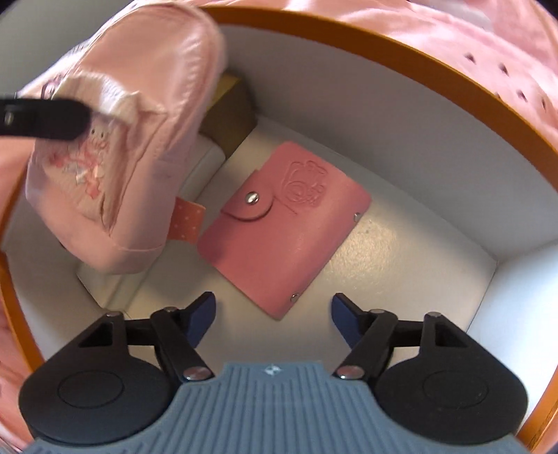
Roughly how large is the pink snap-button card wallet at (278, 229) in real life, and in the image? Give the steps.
True size ≈ 10.5 cm
Edges: (234, 285), (331, 164)
Apparent size = √((331 − 234)² + (285 − 164)²) = 155 px
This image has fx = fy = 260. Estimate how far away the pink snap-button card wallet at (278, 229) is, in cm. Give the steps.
Depth = focal length × true size ÷ apparent size = 260 × 10.5 ÷ 155 = 17.6 cm
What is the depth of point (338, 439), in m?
0.037
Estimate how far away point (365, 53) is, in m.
0.087
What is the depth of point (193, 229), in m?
0.136
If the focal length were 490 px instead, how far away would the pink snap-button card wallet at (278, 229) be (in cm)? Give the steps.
Depth = focal length × true size ÷ apparent size = 490 × 10.5 ÷ 155 = 33.2 cm
